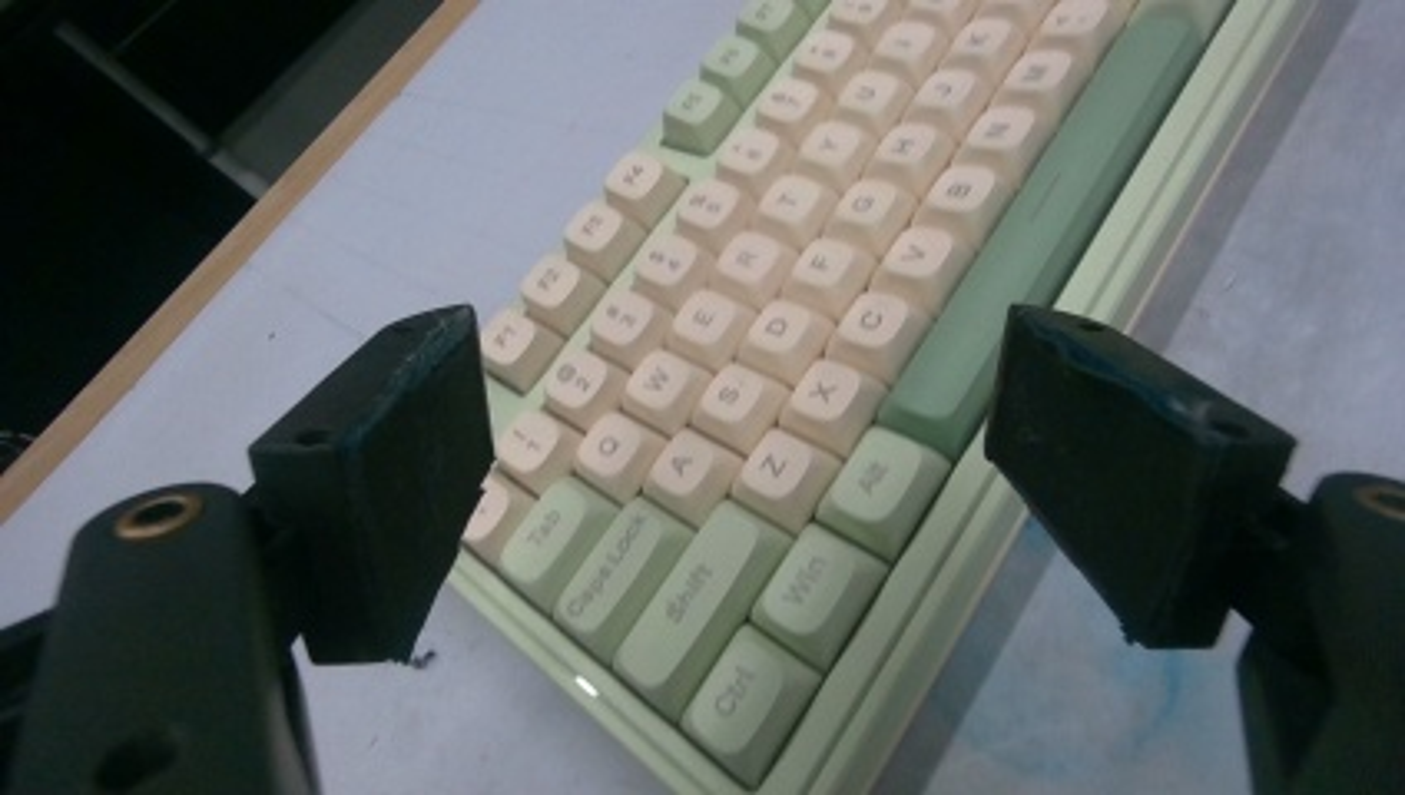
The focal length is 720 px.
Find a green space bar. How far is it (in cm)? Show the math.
Position in the image: (939, 399)
Edge pixels: (1012, 209), (1080, 250)
Size in pixels = √((1080 − 1012)² + (250 − 209)²) = 79 px
Physical size ≈ 1.6 cm
Distance = focal length × physical size / size in pixels = 720 × 1.6 / 79 = 14.6 cm
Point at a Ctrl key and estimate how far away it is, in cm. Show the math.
Position in the image: (747, 703)
Edge pixels: (706, 678), (789, 733)
Size in pixels = √((789 − 706)² + (733 − 678)²) = 100 px
Physical size ≈ 1.7 cm
Distance = focal length × physical size / size in pixels = 720 × 1.7 / 100 = 12.2 cm
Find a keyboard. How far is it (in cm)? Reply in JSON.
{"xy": [919, 163], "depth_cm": 17.0}
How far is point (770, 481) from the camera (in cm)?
14.4
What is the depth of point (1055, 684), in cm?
13.3
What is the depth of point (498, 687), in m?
0.181
